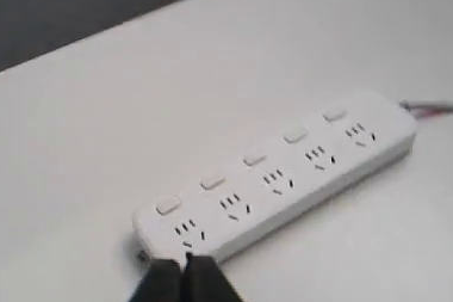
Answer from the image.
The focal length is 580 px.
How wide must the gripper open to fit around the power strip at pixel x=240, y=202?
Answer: I'd say 0.06 m.
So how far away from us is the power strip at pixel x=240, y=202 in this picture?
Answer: Somewhere near 0.44 m.
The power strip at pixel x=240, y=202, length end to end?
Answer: Around 0.24 m long.
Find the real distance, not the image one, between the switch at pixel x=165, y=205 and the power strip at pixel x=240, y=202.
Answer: About 0.06 m apart.
